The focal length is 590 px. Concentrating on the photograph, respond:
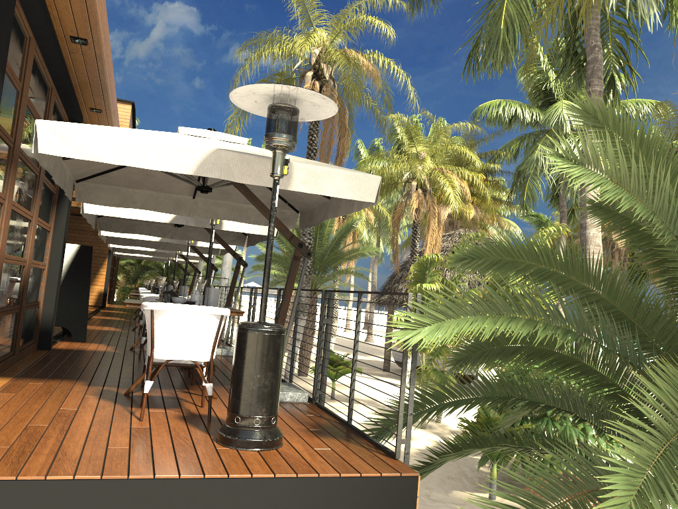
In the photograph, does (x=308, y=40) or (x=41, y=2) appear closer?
(x=41, y=2)

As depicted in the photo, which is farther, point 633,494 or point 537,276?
point 537,276

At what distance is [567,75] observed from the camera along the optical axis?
13.6 metres

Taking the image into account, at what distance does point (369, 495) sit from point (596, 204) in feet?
12.1

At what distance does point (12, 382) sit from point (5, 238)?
120 centimetres

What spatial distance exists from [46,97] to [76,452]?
13.4ft

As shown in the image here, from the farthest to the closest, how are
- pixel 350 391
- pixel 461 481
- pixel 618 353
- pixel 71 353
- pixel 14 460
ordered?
pixel 461 481, pixel 71 353, pixel 350 391, pixel 618 353, pixel 14 460

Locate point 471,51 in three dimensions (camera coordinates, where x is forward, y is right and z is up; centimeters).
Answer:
(1327, 300, 433)

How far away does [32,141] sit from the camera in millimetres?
5410

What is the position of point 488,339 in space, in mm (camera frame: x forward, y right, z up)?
(5380, 1368, -882)

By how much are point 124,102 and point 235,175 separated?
59.1 ft

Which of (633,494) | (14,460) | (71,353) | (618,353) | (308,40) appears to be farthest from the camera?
(308,40)

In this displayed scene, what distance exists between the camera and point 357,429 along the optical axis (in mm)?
4121

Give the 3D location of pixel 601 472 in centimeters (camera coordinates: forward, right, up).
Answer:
(305, 136, -119)

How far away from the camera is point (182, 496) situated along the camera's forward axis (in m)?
2.84

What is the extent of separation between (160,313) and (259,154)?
136 centimetres

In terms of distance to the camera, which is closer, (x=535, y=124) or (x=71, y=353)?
(x=71, y=353)

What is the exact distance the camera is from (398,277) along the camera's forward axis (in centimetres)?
2332

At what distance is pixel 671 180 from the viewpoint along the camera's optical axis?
4069 mm

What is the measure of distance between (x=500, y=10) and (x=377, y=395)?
37.5 ft

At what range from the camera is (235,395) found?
11.4ft

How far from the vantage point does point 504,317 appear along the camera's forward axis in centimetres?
355

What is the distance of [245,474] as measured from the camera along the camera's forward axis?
294 centimetres
